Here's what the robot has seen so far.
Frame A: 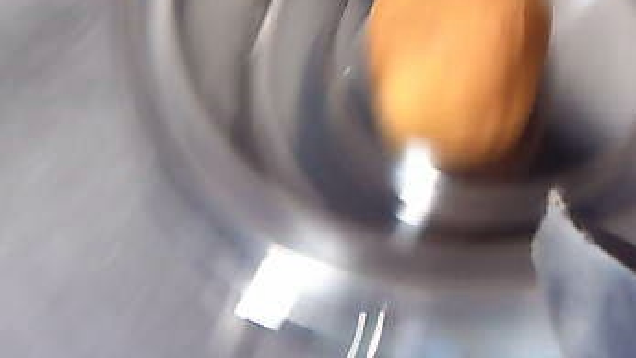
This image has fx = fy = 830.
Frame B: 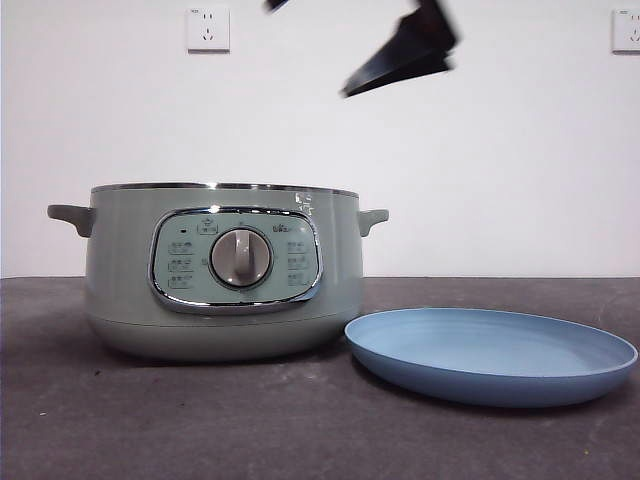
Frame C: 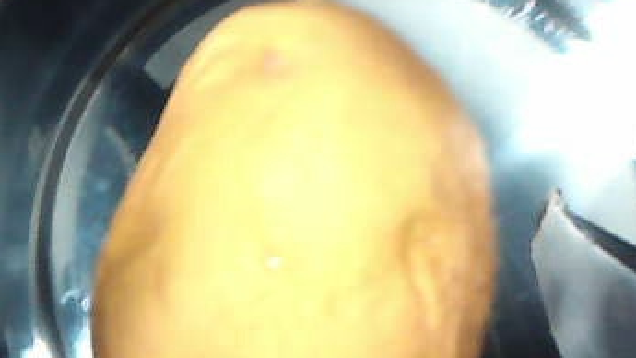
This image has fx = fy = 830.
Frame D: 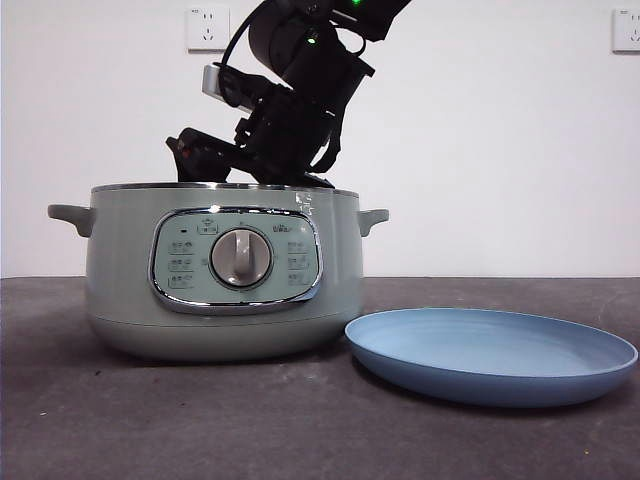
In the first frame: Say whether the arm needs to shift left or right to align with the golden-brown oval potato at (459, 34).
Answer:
right
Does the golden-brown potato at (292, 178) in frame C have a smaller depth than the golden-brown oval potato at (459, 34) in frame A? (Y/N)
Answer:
Y
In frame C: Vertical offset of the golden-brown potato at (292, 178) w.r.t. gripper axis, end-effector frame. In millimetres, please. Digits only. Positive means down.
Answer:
-18
